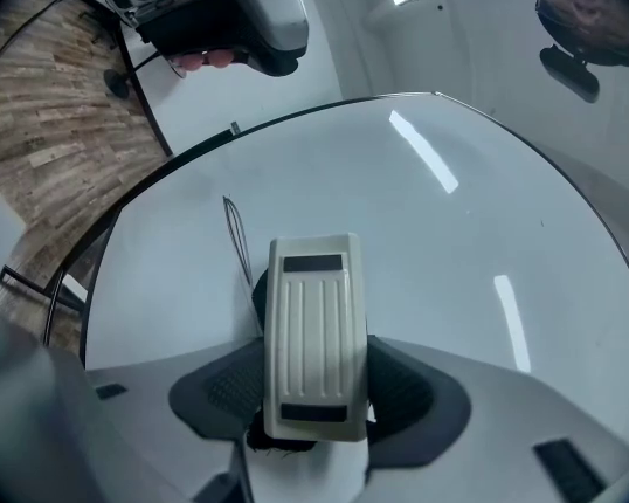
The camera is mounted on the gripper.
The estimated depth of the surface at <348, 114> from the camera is 11.2 inches.
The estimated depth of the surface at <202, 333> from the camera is 4.6 inches.
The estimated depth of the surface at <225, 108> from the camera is 63.6 inches.
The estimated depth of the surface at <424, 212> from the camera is 5.6 inches.
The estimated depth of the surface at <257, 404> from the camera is 2.7 inches.
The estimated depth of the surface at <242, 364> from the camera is 2.5 inches.
